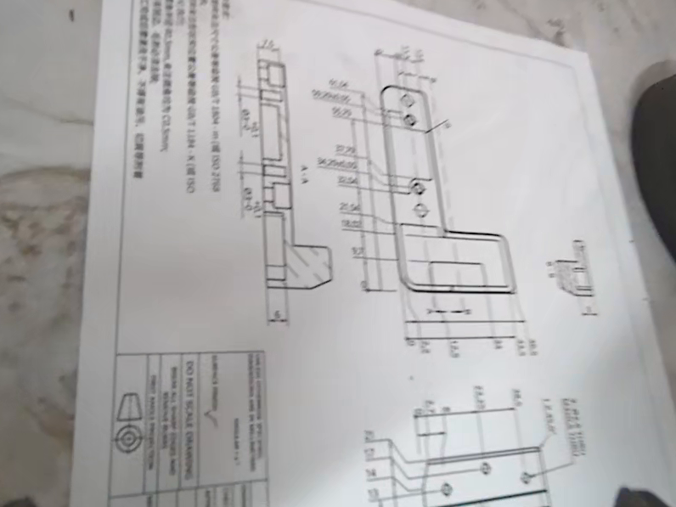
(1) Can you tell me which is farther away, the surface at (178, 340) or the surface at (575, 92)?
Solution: The surface at (575, 92).
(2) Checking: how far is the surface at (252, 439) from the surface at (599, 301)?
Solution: 145 millimetres.
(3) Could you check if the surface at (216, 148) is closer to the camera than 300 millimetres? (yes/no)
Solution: Yes.
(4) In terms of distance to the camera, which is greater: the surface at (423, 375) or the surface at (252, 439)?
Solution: The surface at (423, 375).
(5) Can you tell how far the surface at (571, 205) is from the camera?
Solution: 231 millimetres.
